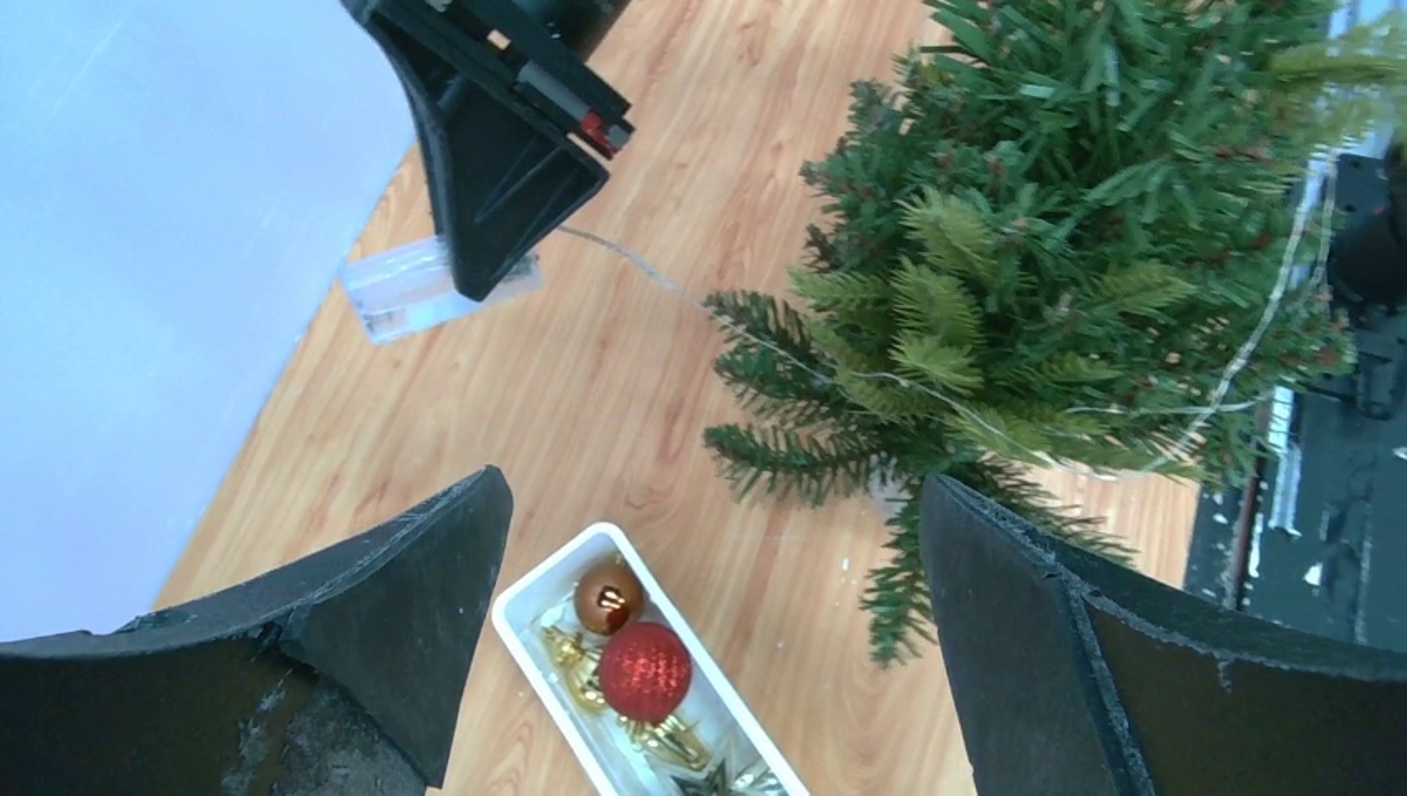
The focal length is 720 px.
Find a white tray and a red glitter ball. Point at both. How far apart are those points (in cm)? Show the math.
White tray: at (535, 601), depth ≈ 47.6 cm
Red glitter ball: at (647, 667), depth ≈ 41.9 cm
Gap across the image ≈ 8.4 cm
Depth gap = 47.6 - 41.9 = 5.7 cm
Distance = sqrt(gap across the image^2 + depth gap^2) = sqrt(8.4^2 + 5.7^2) = 10.2 cm
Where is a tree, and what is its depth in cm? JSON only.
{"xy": [954, 364], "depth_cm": 19.8}
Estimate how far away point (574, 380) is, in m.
0.570
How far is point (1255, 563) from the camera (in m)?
0.468
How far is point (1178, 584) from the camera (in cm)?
46.7
